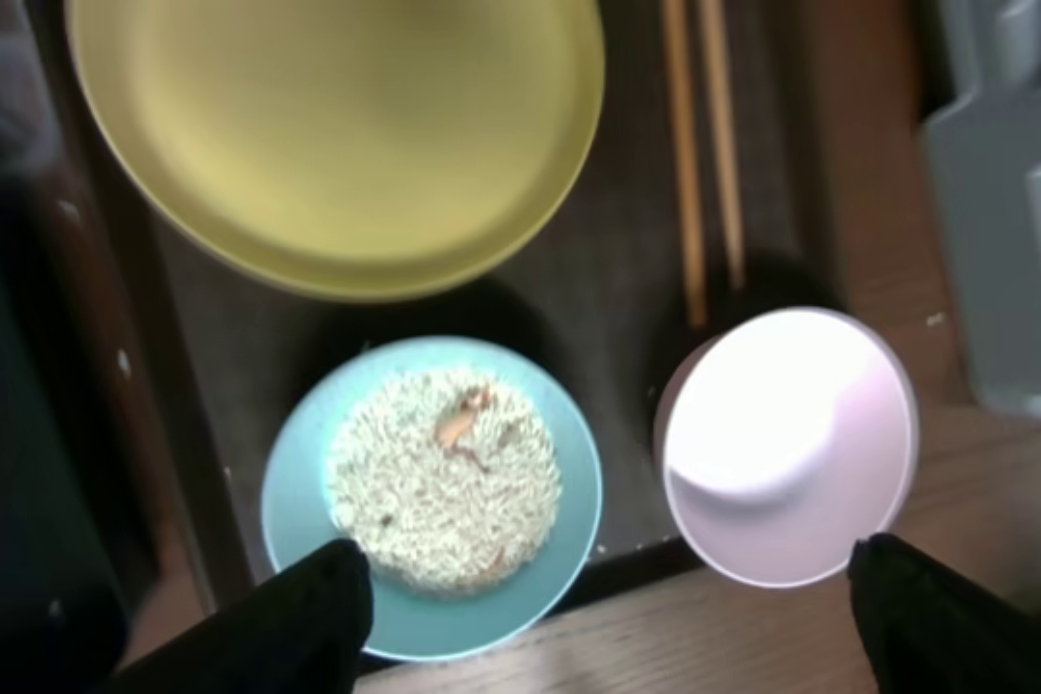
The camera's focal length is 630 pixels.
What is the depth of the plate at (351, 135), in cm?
22.5
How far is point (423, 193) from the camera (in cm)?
25.8
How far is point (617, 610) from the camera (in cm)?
29.8
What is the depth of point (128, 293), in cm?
23.4
